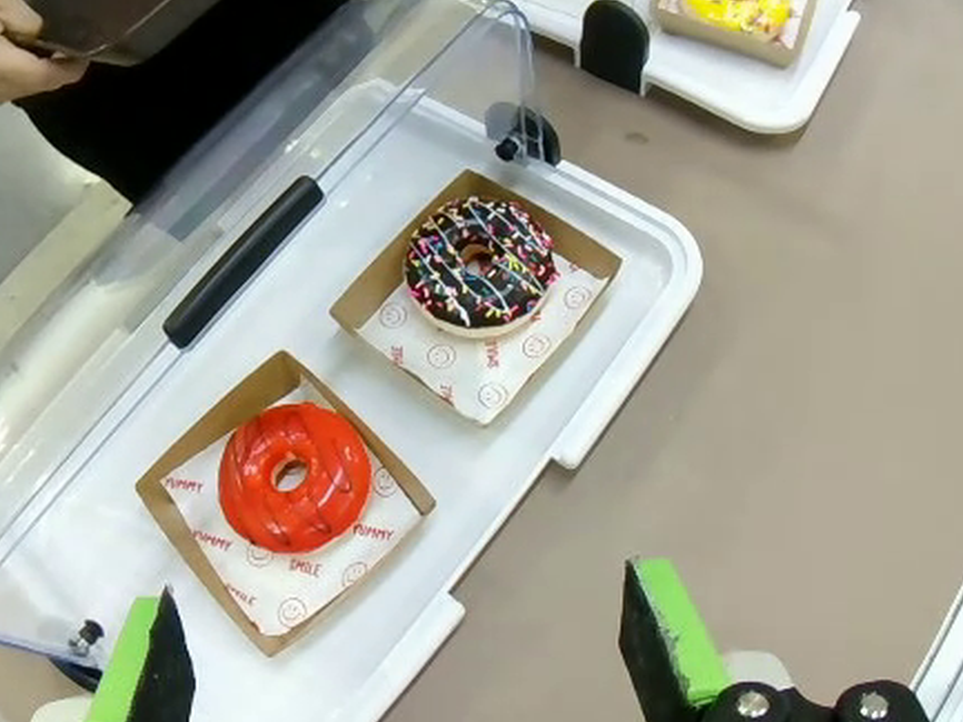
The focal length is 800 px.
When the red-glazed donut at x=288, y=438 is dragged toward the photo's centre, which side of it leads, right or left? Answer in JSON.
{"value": "right"}
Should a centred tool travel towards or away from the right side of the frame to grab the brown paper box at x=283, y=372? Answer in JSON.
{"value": "away from"}
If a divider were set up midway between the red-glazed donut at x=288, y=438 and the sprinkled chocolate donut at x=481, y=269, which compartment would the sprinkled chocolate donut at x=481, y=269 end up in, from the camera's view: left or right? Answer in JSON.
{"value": "right"}
